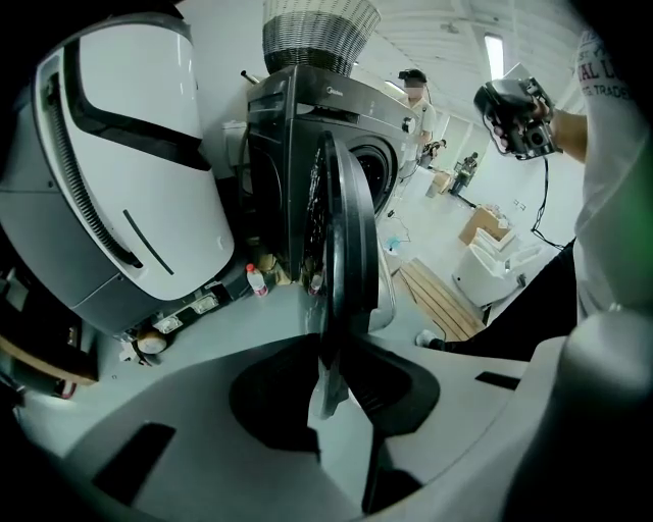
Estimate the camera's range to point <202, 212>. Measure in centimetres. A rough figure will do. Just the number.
37
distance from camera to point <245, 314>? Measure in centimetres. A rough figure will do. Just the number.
65
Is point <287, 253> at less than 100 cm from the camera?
yes
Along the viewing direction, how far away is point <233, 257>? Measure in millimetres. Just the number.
581
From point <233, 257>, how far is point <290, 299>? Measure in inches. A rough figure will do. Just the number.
13
